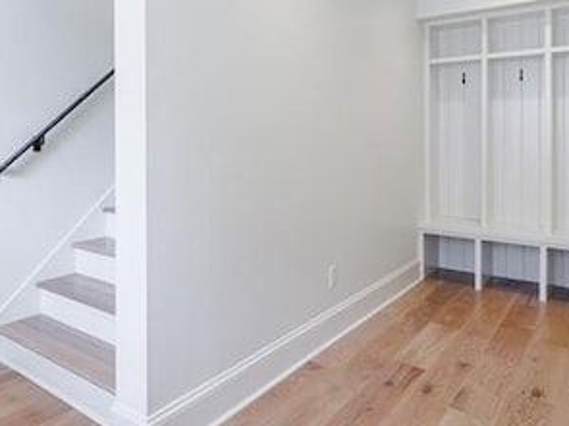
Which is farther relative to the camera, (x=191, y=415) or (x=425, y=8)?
(x=425, y=8)

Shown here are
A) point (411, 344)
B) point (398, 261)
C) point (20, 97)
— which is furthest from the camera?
point (398, 261)

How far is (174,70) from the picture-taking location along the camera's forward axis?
180 cm

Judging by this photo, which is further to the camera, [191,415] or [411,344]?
[411,344]

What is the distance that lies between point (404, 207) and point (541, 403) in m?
1.75

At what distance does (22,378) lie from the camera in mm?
2332

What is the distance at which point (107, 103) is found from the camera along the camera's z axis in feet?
9.74

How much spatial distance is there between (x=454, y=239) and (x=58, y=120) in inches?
138

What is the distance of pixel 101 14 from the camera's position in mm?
2824

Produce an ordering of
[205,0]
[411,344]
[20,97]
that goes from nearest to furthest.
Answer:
[205,0], [20,97], [411,344]

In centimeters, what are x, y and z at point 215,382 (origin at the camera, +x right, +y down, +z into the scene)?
(-30, 67, 217)

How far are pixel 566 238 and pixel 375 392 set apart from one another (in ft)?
7.39

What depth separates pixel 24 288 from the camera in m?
2.56

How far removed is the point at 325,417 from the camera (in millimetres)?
2332

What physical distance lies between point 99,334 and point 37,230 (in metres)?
0.68

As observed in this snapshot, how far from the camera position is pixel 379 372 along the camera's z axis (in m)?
2.80

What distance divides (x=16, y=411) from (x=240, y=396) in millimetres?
941

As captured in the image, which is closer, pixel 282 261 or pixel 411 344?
pixel 282 261

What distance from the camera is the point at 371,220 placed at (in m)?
3.61

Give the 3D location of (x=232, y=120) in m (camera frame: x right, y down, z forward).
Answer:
(-0.23, -0.39, 2.16)

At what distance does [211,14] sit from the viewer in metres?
1.96

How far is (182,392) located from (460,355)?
5.48ft

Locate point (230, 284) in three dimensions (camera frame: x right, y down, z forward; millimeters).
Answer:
(-246, 295, 2244)
